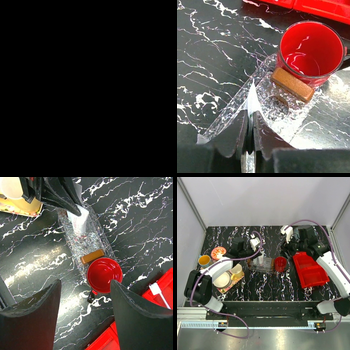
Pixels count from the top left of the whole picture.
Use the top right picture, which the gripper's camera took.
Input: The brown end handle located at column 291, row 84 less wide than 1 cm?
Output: no
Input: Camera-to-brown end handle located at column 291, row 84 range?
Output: 24 cm
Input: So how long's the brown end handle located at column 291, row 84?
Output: 6 cm
